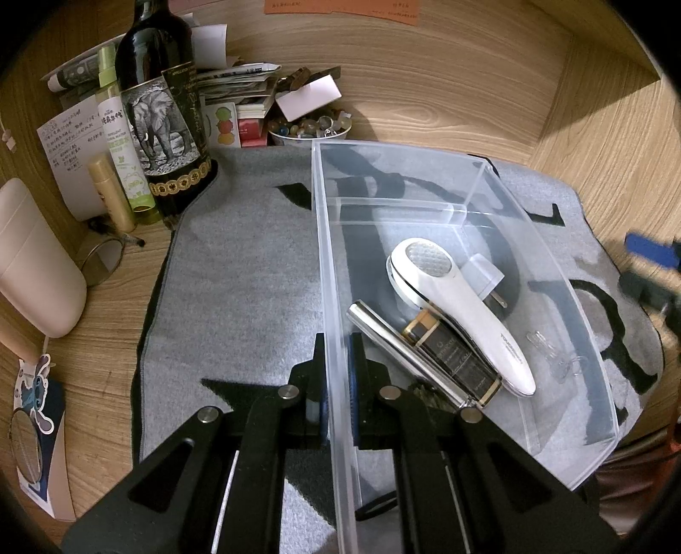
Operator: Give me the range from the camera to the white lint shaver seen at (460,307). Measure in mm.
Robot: roughly 157 millimeters
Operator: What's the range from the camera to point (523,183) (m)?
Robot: roughly 0.330 meters
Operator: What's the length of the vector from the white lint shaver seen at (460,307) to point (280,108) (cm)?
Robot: roughly 27.8 centimeters
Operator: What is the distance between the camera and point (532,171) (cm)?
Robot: roughly 34.7 centimeters
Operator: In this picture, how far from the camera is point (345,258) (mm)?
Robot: roughly 213 millimeters
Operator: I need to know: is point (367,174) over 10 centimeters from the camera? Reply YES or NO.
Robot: YES
